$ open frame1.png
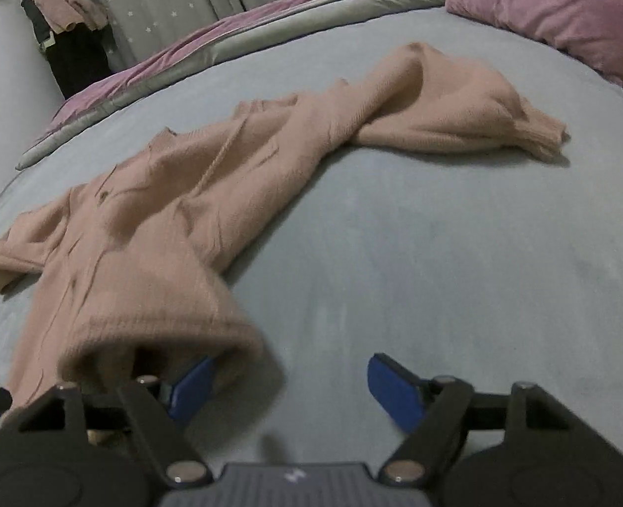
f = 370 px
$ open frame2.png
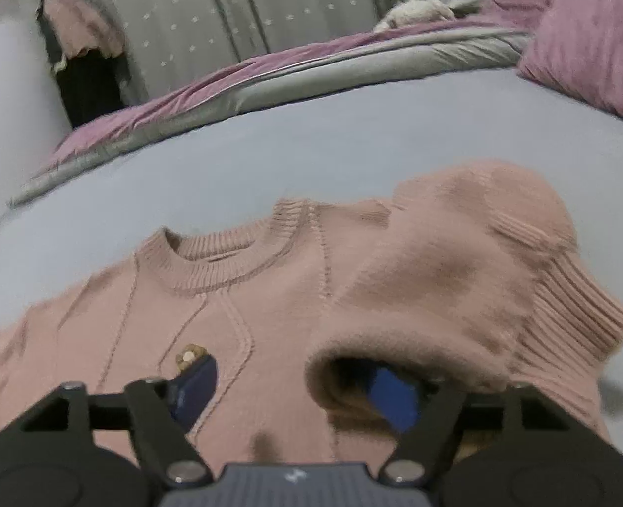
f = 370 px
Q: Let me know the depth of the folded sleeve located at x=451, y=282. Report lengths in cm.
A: 12.6 cm
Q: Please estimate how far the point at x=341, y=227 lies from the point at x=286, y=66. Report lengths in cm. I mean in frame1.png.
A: 55.2 cm
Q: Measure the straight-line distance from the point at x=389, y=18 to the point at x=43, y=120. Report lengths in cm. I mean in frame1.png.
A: 232.8 cm
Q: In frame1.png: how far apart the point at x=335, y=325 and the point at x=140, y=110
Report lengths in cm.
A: 95.1 cm
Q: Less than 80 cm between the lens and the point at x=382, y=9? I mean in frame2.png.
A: no
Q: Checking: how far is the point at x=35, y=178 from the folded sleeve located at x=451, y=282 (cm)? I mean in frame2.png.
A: 148.5 cm
